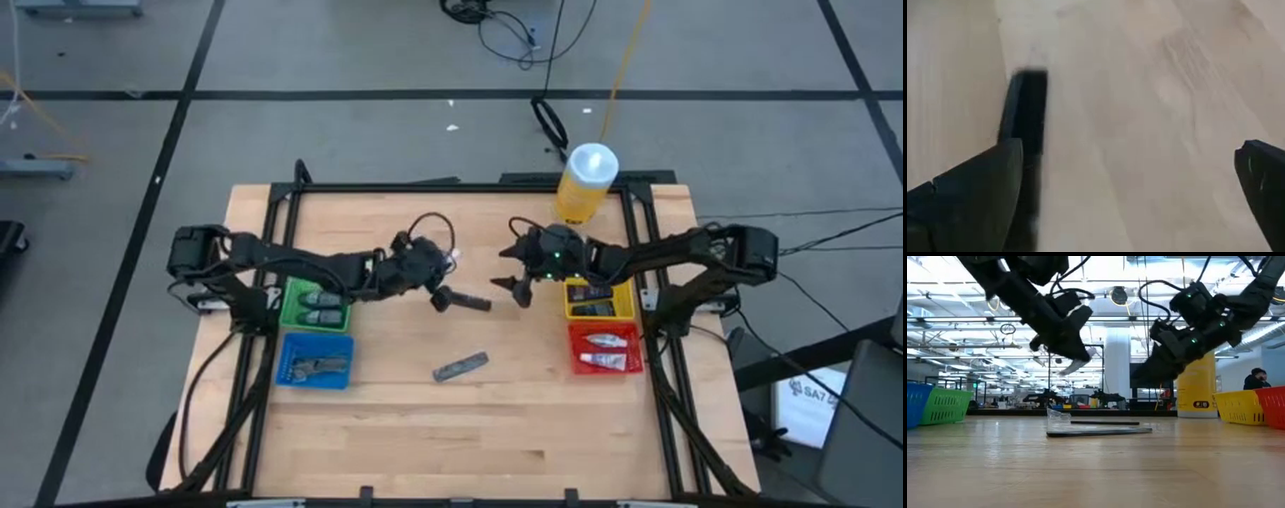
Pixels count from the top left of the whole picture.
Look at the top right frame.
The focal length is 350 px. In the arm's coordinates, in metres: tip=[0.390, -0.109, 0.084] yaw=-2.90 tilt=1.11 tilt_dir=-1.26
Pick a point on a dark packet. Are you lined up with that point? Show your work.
Dark packet: pixel (1027, 116)
Going straight down, the gripper lands at: (1140, 246)
Offset right in the picture ≈ -0.066 m
Offset up in the picture ≈ 0.080 m
Picture right, in the arm's axes = (cos(yaw), sin(yaw)) = (cos(-2.90), sin(-2.90)) = (-0.971, -0.239)
Picture up, in the arm's axes = (-sin(yaw), cos(yaw)) = (0.239, -0.971)
Move = offset right × picture right + offset up × picture up = -0.066 × (-0.971, -0.239) + 0.080 × (0.239, -0.971) = (0.083, -0.062) m
Target = tip + move = (0.390, -0.109) + (0.083, -0.062) = (0.473, -0.171) m
Length of the move = √(0.083² + (-0.062)²) = 0.104 m
Lined up (within 0.02 m)? 0.104 ≥ 0.02, so no
